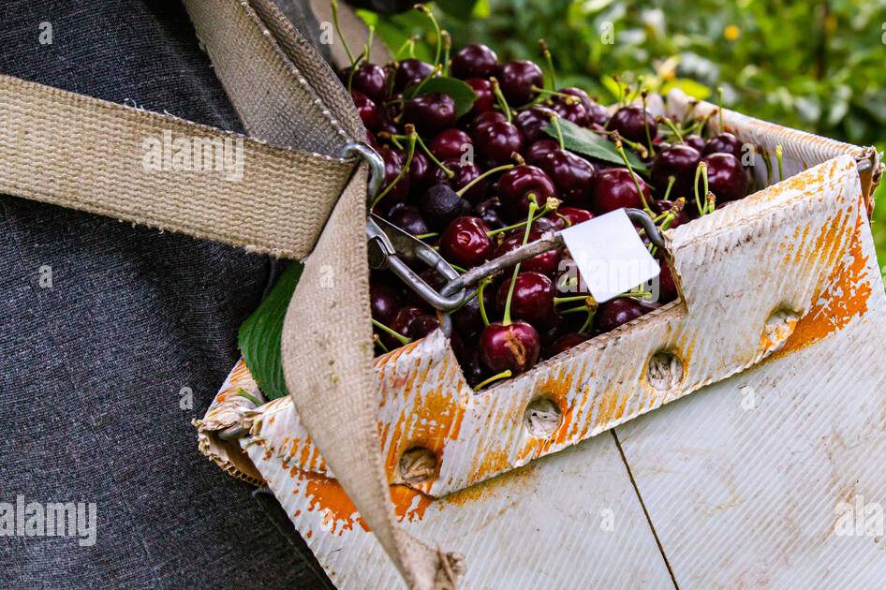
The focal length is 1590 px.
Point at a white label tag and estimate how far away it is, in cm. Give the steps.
Position in the image: (610, 255)
Endpoints: (579, 223), (638, 284)
Apparent size = √((638 - 579)² + (284 - 223)²) = 85 px
Physical size ≈ 3.8 cm
Distance = focal length · physical size / apparent size = 1590 · 3.8 / 85 = 71.1 cm
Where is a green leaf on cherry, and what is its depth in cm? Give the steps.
Position in the image: (269, 334)
Endpoints: (263, 396), (287, 262)
Apparent size = √((287 - 263)² + (396 - 262)²) = 136 px
Physical size ≈ 6.3 cm
Distance = focal length · physical size / apparent size = 1590 · 6.3 / 136 = 73.7 cm
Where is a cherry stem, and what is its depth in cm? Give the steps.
Position in the image: (518, 265)
Endpoints: (504, 323), (534, 198)
Apparent size = √((534 - 504)² + (323 - 198)²) = 129 px
Physical size ≈ 5.8 cm
Distance = focal length · physical size / apparent size = 1590 · 5.8 / 129 = 71.5 cm
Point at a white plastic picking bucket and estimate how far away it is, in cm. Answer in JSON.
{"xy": [652, 464], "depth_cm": 71.6}
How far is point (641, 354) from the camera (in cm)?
70.7
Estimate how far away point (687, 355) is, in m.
0.715
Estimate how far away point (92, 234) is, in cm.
74.4
